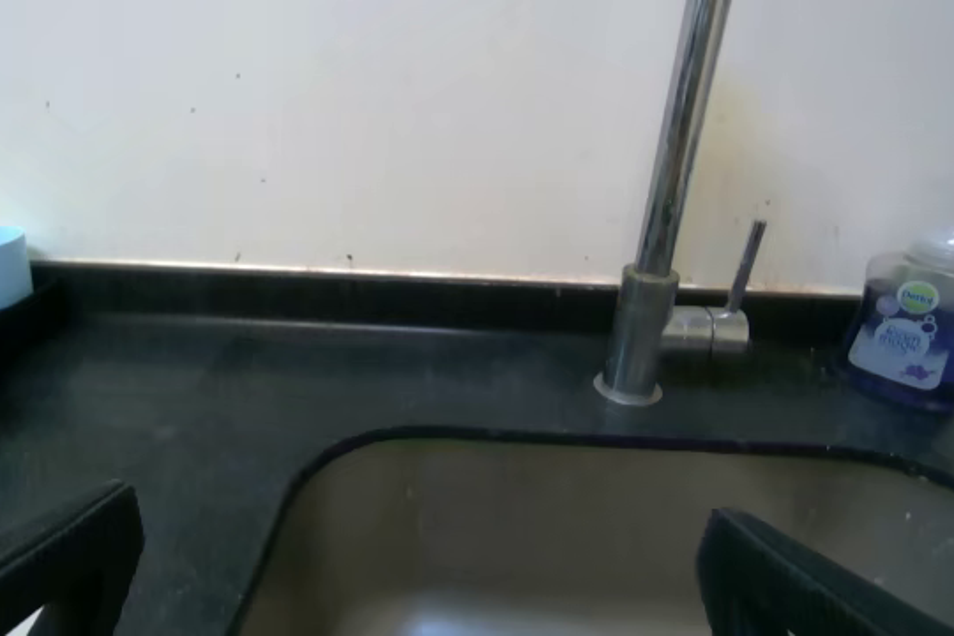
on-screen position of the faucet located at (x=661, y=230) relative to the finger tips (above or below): above
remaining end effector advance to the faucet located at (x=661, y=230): 29.6 centimeters
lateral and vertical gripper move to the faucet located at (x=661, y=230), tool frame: 15.3 centimeters right / 4.9 centimeters down
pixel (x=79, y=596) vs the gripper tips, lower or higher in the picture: lower
